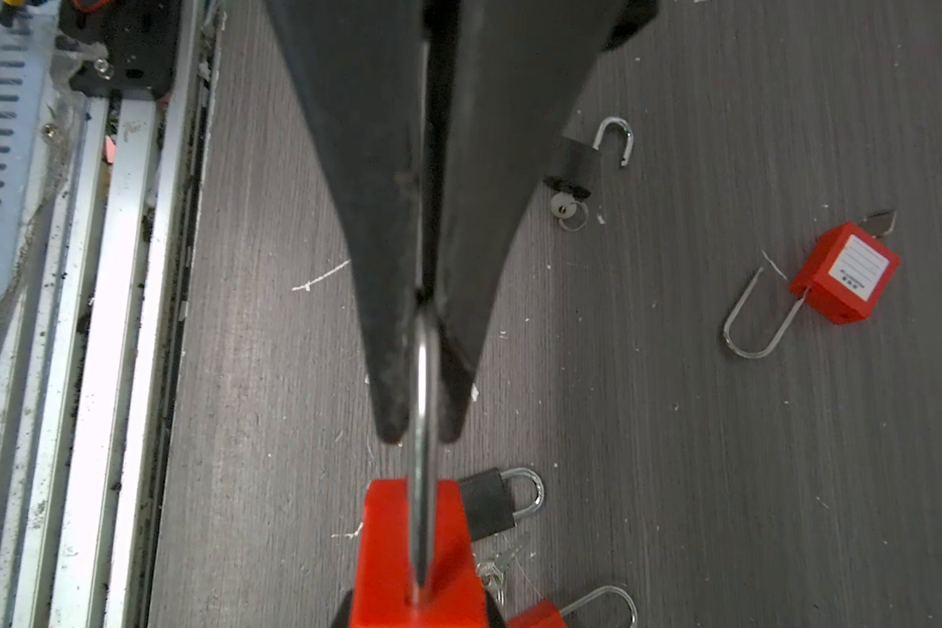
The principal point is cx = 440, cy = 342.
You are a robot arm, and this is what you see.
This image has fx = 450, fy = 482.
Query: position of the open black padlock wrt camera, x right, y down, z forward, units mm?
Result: 101, -117, 287
